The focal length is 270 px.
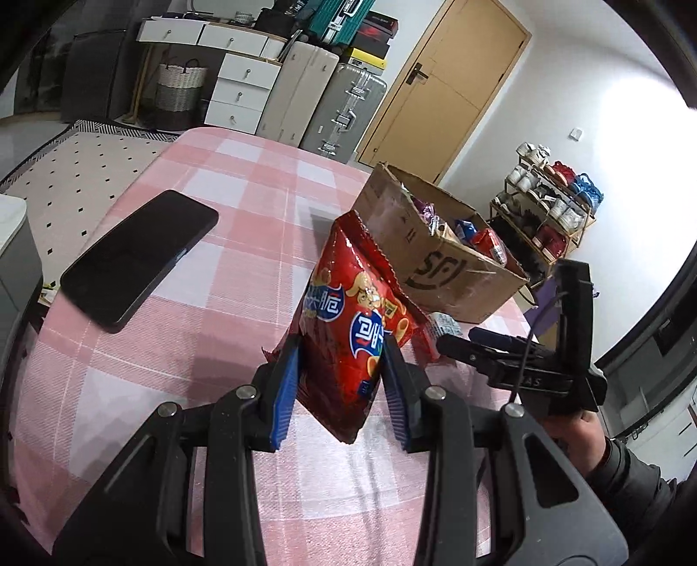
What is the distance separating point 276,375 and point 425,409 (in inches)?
2.01

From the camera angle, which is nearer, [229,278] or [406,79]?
[229,278]

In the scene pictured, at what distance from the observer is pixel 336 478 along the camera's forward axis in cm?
16.0

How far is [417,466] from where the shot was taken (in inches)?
7.52

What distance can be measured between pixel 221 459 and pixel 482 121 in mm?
3743

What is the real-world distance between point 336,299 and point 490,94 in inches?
146.23

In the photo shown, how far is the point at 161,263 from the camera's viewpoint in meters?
0.208

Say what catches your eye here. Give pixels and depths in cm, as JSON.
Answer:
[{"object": "red snack bag", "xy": [353, 322], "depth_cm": 10.4}, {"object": "shoe rack", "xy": [545, 208], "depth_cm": 164.2}, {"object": "wooden door", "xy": [449, 87], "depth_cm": 227.9}, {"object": "black phone", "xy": [135, 261], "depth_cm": 19.3}, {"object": "cardboard box", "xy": [440, 257], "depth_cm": 27.6}, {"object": "pink checked tablecloth", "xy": [218, 244], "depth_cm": 27.8}]

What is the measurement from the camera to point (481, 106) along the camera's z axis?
2.498 meters

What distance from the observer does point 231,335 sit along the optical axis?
212 mm

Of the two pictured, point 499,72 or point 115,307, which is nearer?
point 115,307

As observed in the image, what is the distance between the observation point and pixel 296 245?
1.117 feet

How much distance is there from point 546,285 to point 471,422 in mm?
2192

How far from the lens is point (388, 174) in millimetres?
340

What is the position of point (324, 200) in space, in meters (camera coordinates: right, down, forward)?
(-0.030, -0.133, 0.468)

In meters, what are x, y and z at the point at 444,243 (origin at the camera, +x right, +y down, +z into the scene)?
(0.106, -0.032, 0.260)

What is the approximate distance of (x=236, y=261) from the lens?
27.3cm

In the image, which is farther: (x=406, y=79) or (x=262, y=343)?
(x=406, y=79)
